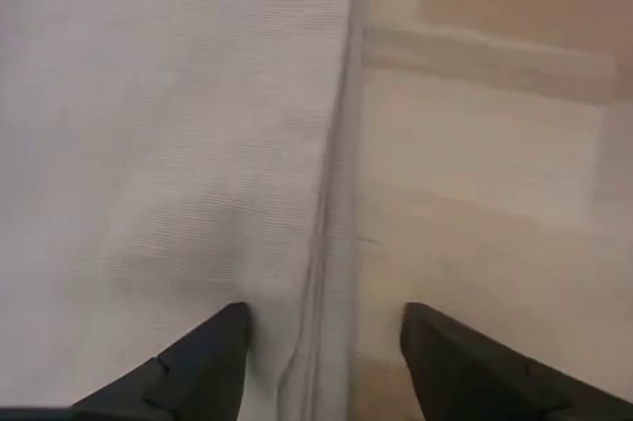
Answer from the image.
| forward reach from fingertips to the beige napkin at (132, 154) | 2.0 centimetres |
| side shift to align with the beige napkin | 5.1 centimetres left |
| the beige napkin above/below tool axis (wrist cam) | 3.7 centimetres up |
